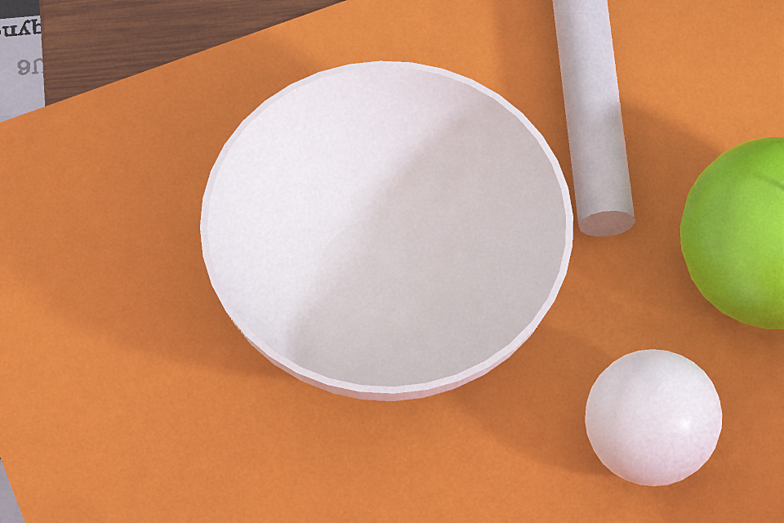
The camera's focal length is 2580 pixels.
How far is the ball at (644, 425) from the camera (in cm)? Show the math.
Real size ≈ 5.6 cm
Endpoints: (605, 465), (701, 369)
Size in the image = sqrt((701 - 605)^2 + (465 - 369)^2) = 136 px
Depth = focal length * real size / size in the image = 2580 * 5.6 / 136 = 106.2 cm
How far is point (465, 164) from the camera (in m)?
1.134
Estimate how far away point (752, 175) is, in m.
1.074
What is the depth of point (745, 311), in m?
1.084
